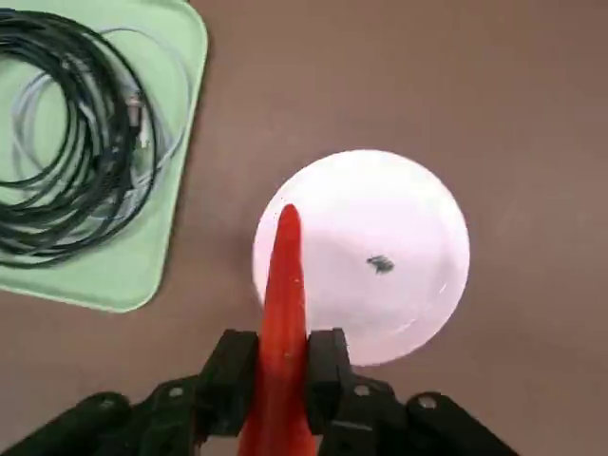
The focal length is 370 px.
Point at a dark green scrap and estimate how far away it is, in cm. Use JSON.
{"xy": [382, 264], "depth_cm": 32.7}
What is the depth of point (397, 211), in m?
0.322
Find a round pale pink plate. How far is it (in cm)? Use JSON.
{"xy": [351, 313], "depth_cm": 32.7}
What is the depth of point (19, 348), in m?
0.322
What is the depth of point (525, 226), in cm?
33.6
